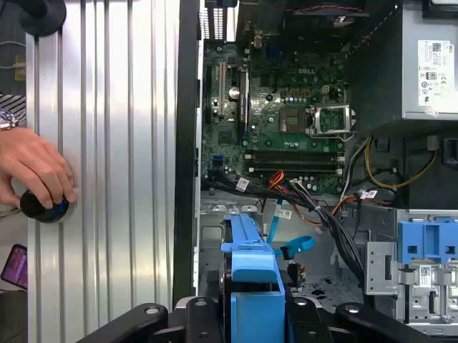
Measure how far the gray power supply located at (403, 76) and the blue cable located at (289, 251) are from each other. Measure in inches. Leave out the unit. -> 9.8
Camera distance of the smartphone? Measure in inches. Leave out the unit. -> 24.1
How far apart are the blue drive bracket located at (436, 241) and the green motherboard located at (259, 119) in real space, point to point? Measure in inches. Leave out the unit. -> 11.4
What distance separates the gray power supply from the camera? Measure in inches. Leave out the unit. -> 13.0
